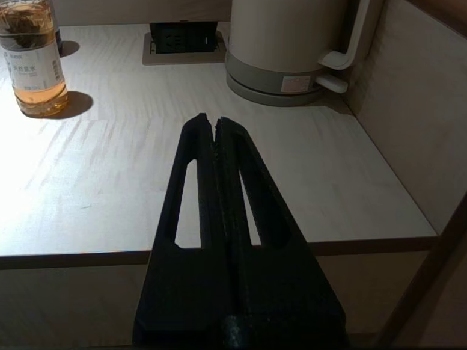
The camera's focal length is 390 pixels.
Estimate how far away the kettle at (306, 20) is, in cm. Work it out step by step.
True size: about 16.6 cm
Endpoints: (232, 7), (373, 33)
Size in the image = sqrt((373 - 232)^2 + (33 - 7)^2) = 143 px
Depth = focal length * true size / size in the image = 390 * 16.6 / 143 = 45.3 cm
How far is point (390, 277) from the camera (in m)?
0.360
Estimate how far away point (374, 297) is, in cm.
37.7
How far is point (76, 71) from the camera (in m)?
0.587
